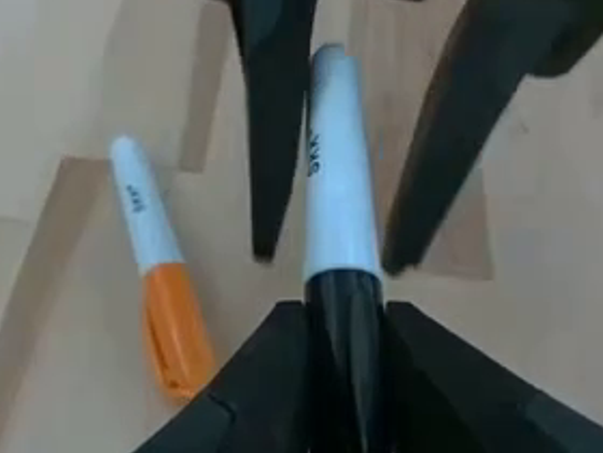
Estimate how far from the lens the black-capped marker located at [330, 225] is. Answer in mm. Answer: 110
what's the real distance the spot at [451, 139] to the black-capped marker located at [330, 225]
Answer in mm. Answer: 31
Range to the spot at [123, 328]? Answer in mm. Answer: 185
For this image, determine the depth of the spot at [175, 102]. Answer in mm. Answer: 235
Find the depth of the spot at [451, 139]. Answer in mm. Answer: 125
For the spot at [349, 311] and the spot at [599, 145], which is farther from the camera? Answer: spot at [599, 145]
Depth to the spot at [477, 188], please. Answer in mm. Answer: 229
What depth does the camera see the spot at [151, 91] at? Answer in mm. Answer: 237
